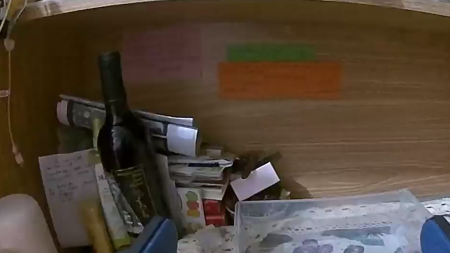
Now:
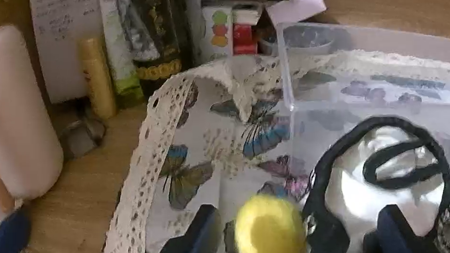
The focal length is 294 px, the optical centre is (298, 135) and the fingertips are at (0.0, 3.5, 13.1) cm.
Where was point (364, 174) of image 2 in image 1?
out of view
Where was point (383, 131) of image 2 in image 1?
out of view
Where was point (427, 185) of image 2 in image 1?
out of view
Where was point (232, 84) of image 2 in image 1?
out of view
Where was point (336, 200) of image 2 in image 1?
out of view
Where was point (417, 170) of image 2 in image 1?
out of view
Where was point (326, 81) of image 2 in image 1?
[283, 242]
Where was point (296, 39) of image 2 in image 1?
[257, 209]
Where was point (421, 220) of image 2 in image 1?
out of view
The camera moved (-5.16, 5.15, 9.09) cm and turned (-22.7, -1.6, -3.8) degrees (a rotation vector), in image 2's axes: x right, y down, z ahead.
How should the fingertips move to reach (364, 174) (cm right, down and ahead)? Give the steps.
Same point in image 1: out of view, so can't triangulate
Depth by eye ≈ 15.4 cm
Right of the camera ≈ 3.6 cm
Down from the camera ≈ 2.1 cm
From the fingertips = (right, down, depth) - fingertips = (3.6, 2.1, 15.4) - (0.0, 3.5, 13.1) = (3.6, -1.4, 2.3) cm
Is that point where the fingertips would close? no
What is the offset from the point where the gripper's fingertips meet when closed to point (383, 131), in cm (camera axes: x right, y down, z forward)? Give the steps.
Same point in image 1: out of view, so can't triangulate
Depth by eye ≈ 18.1 cm
Right of the camera ≈ 5.4 cm
Down from the camera ≈ -0.3 cm
From the fingertips = (right, down, depth) - fingertips = (5.4, -0.3, 18.1) - (0.0, 3.5, 13.1) = (5.4, -3.8, 5.0) cm
Is that point where the fingertips would close? no
